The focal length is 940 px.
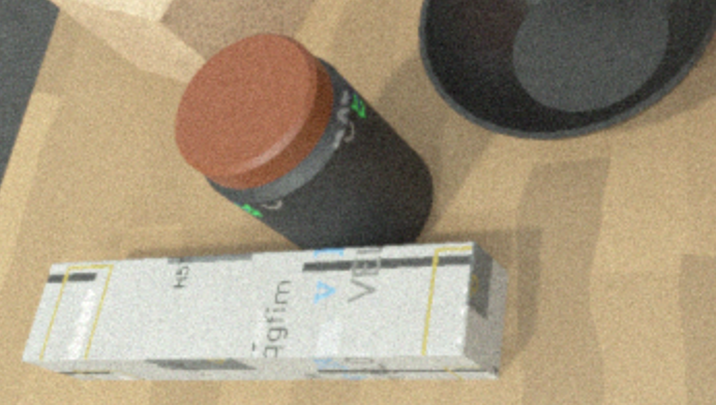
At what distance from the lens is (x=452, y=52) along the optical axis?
40.9 centimetres

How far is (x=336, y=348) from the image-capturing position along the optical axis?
0.36 m

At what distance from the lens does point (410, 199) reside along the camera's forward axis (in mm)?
390

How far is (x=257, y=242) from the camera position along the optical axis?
1.478 ft

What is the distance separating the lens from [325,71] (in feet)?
1.15
